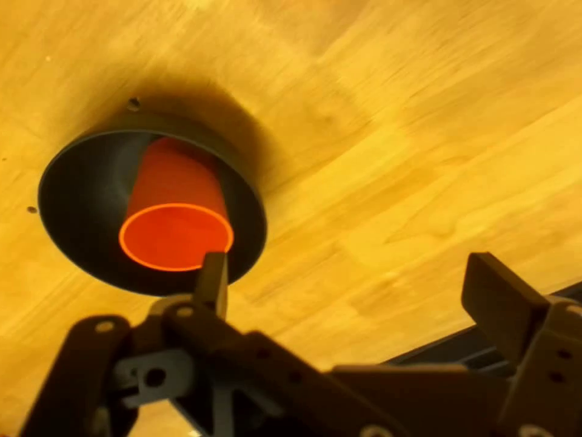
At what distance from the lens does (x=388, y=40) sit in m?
0.323

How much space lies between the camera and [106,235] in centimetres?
39.3

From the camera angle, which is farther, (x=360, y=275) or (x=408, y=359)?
(x=408, y=359)

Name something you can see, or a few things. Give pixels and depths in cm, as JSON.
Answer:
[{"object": "bowl", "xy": [85, 194], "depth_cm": 36.9}]

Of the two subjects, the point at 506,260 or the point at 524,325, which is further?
the point at 506,260

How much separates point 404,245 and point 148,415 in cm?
53.1

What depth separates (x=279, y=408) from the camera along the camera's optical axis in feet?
0.257

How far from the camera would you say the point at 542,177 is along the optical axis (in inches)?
16.34

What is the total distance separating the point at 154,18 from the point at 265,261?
263 millimetres

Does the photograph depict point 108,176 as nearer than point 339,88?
No

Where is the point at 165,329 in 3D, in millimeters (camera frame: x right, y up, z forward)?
(-31, -28, 110)

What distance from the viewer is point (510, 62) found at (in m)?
0.339

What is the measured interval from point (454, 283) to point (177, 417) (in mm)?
505

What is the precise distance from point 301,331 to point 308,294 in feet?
0.243

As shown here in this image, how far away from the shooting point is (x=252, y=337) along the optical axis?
97 mm

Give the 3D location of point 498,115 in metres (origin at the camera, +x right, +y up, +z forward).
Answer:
(0.166, 0.083, 0.369)

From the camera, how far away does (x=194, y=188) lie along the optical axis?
1.075ft

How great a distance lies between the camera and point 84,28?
30.6 cm
